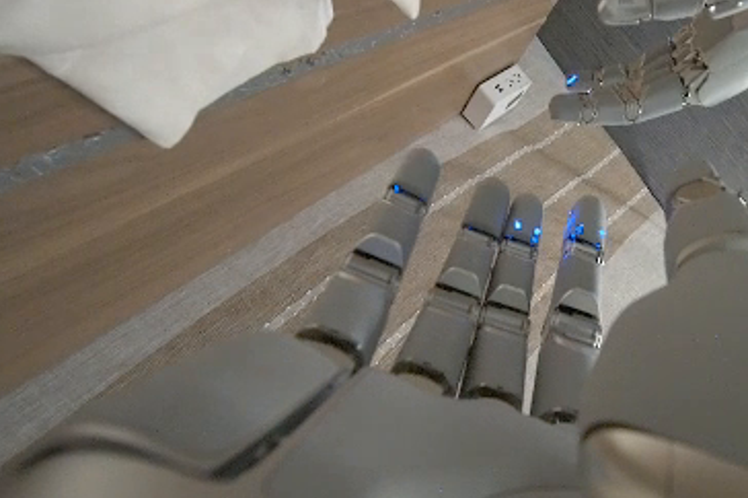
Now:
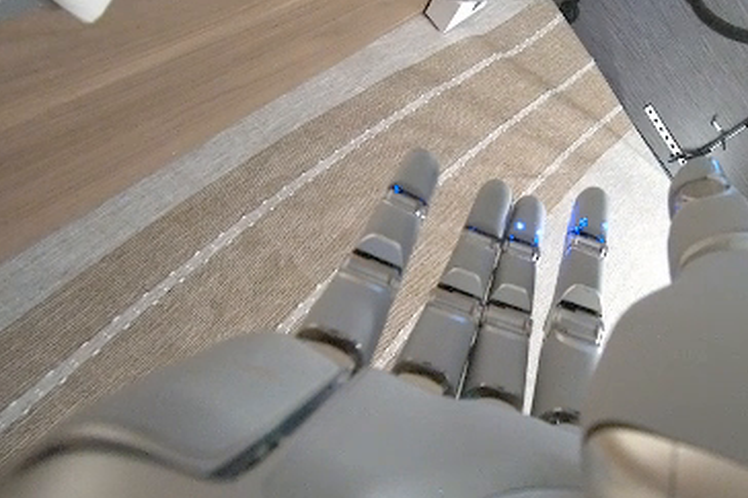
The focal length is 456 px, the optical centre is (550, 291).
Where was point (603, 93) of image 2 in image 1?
[628, 177]
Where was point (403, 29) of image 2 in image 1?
[442, 129]
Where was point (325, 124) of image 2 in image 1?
[368, 217]
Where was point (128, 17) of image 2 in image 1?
[202, 140]
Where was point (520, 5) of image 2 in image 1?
[548, 101]
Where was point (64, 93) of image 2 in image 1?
[142, 207]
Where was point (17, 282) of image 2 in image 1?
[79, 375]
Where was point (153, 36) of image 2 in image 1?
[222, 153]
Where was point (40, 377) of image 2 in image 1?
hidden
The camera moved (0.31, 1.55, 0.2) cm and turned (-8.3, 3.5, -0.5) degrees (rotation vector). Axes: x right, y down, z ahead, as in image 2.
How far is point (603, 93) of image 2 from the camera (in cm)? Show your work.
Match in image 1: (628, 177)
Lens distortion: small, but non-square pixels can throw off triangulation
Estimated depth ≈ 107.7 cm
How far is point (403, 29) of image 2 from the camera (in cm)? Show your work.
Match in image 1: (442, 129)
Lens distortion: small, but non-square pixels can throw off triangulation
Estimated depth ≈ 77.1 cm
